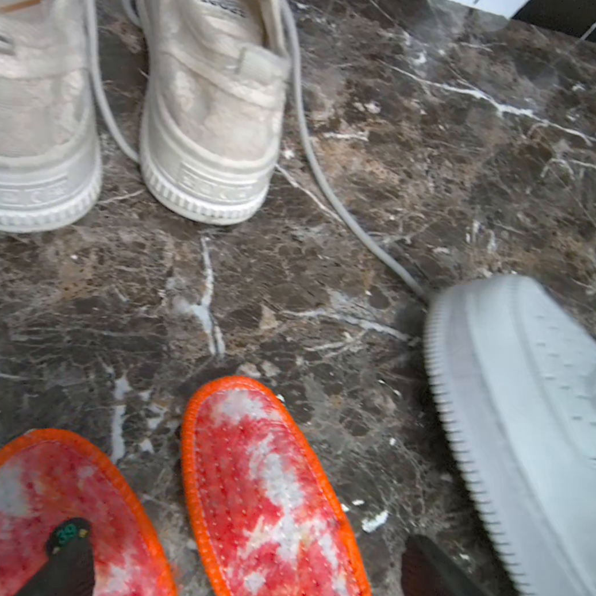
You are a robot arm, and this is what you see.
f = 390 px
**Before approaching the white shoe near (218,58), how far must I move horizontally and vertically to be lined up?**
1.0 centimetres left, 11.2 centimetres up

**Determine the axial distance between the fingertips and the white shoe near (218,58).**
14.1 centimetres

